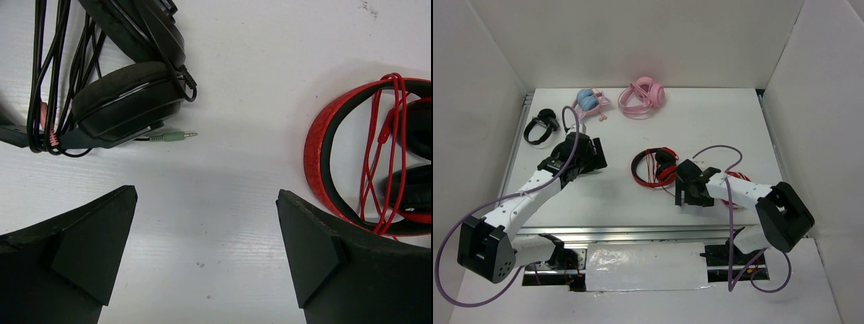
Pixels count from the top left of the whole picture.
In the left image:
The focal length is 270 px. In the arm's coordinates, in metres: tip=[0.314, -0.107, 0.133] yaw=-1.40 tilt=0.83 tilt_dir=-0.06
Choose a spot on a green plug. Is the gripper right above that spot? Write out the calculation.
Green plug: at (172, 137)
Where the gripper would land: (180, 171)
Error right in the picture ~ -0.009 m
Error up in the picture ~ 0.034 m
Picture right, in the arm's axes = (cos(yaw), sin(yaw)) = (cos(-1.40), sin(-1.40)) = (0.170, -0.985)
Picture up, in the arm's axes = (-sin(yaw), cos(yaw)) = (0.985, 0.170)
Move = error right * picture right + error up * picture up = -0.009 * (0.170, -0.985) + 0.034 * (0.985, 0.170) = (0.032, 0.015) m
New position = tip + move = (0.314, -0.107) + (0.032, 0.015) = (0.346, -0.092) m
Distance to move = sqrt(0.032**2 + 0.015**2) = 0.035 m
Lined up (within 0.02 m)? 0.035 >= 0.02, so no
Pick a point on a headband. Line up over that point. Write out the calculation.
Headband: at (316, 159)
Where the gripper would land: (180, 171)
Error right in the picture ~ 0.131 m
Error up in the picture ~ 0.013 m
Picture right, in the arm's axes = (cos(yaw), sin(yaw)) = (cos(-1.40), sin(-1.40)) = (0.170, -0.985)
Picture up, in the arm's axes = (-sin(yaw), cos(yaw)) = (0.985, 0.170)
Move = error right * picture right + error up * picture up = 0.131 * (0.170, -0.985) + 0.013 * (0.985, 0.170) = (0.035, -0.127) m
New position = tip + move = (0.314, -0.107) + (0.035, -0.127) = (0.349, -0.234) m
Distance to move = sqrt(0.035**2 + (-0.127)**2) = 0.132 m
Lined up to begin with (within 0.02 m)? 0.132 >= 0.02, so no
